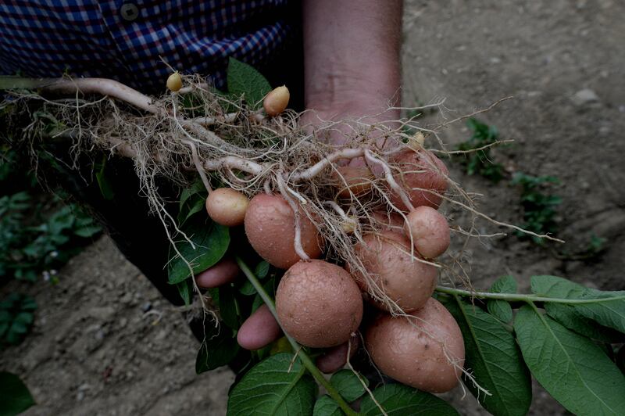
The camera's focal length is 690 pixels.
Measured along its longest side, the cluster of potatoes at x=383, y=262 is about 29.8 cm.
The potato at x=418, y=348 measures 6.6 cm across.
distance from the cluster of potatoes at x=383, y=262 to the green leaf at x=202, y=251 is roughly 15.7 cm
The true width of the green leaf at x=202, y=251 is 3.8 cm.
